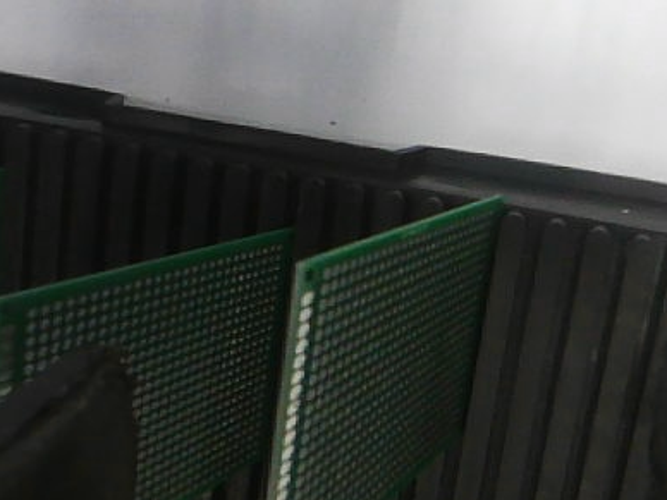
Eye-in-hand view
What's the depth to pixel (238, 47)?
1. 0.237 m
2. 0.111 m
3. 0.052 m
1. 0.237 m

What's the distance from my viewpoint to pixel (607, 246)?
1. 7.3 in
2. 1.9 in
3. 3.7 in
1. 7.3 in

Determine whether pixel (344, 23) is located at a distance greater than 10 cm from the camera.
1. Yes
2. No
1. Yes

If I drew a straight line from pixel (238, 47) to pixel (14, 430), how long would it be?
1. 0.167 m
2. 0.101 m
1. 0.167 m

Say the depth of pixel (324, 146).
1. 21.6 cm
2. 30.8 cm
1. 21.6 cm

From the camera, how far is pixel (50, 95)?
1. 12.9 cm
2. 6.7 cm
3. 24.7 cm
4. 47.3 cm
3. 24.7 cm

